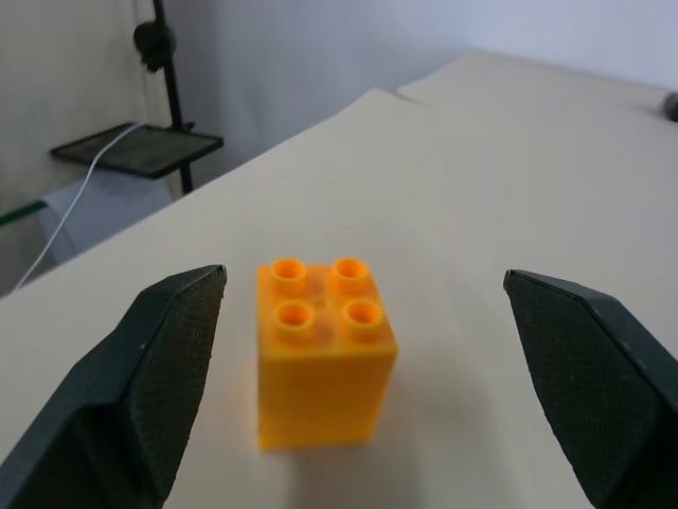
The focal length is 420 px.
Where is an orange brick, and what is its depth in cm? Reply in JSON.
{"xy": [323, 354], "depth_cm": 9.8}
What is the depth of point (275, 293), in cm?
11.0
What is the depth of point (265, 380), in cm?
10.0
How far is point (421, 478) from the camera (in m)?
0.111
